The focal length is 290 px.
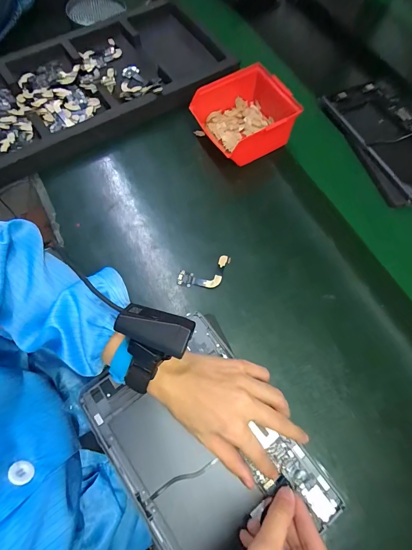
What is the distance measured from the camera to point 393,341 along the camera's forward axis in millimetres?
371

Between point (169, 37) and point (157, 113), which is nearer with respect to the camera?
point (157, 113)

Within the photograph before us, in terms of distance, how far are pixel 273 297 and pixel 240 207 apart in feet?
0.469

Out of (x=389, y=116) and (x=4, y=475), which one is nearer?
(x=4, y=475)

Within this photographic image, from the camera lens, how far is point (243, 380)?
0.288 meters

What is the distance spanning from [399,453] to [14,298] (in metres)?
0.450

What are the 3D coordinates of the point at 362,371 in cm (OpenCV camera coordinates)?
(19.5, 12.0, 35.5)

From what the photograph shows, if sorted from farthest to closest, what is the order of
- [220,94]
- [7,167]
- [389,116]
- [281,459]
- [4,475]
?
[389,116], [220,94], [7,167], [281,459], [4,475]

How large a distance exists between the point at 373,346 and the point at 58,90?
614mm

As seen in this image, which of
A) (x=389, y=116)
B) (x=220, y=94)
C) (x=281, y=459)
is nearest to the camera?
(x=281, y=459)

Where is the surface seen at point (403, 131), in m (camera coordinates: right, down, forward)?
(0.342, -0.248, 0.495)

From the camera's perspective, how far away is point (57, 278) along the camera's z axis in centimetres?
29.5

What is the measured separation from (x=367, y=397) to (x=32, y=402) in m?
0.385

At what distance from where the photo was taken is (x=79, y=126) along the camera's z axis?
1.430ft

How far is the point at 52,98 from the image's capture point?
46.3 cm

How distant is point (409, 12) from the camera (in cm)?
75.8

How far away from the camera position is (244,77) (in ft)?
1.457

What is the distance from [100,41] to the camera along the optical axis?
1.719ft

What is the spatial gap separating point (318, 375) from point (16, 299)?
13.46 inches

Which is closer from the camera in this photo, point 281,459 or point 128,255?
point 281,459

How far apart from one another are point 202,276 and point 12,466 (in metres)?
0.269

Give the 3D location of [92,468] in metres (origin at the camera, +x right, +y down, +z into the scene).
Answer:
(-0.152, 0.258, 0.381)

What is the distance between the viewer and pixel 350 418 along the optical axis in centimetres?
33.5
